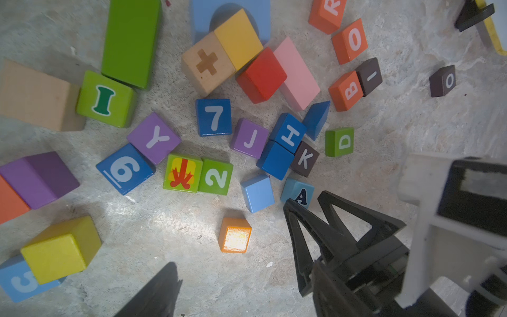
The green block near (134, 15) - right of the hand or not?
no

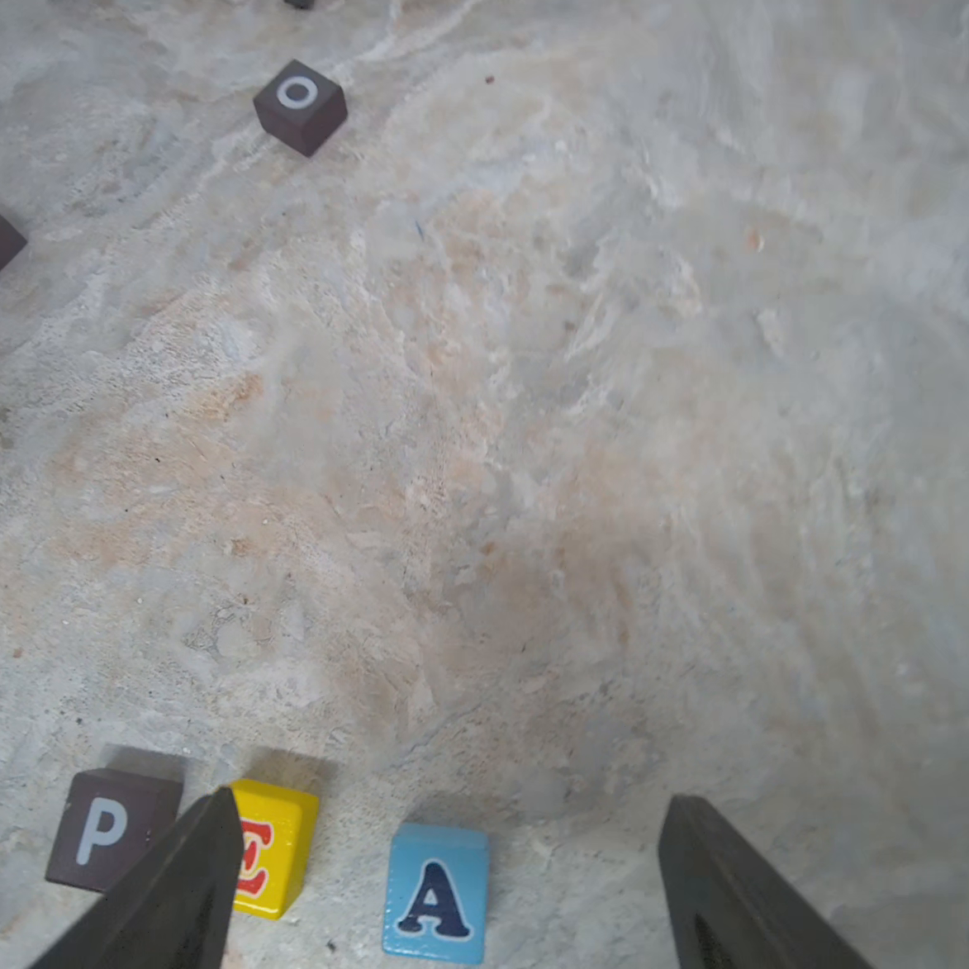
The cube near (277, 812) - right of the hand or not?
no

